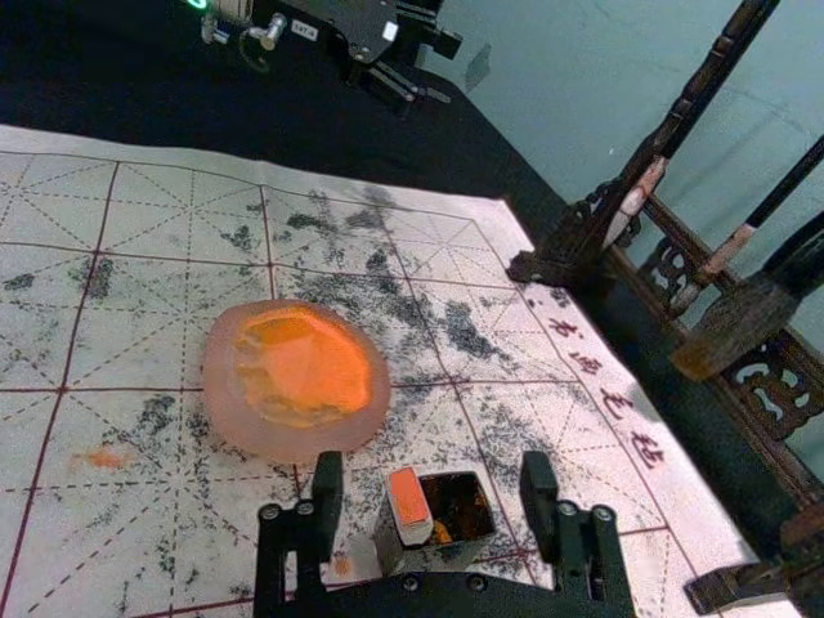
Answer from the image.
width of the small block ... 0.5 in.
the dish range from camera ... 9.1 in.
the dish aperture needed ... 3.7 in.
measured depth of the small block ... 6.8 in.
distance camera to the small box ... 7.5 in.
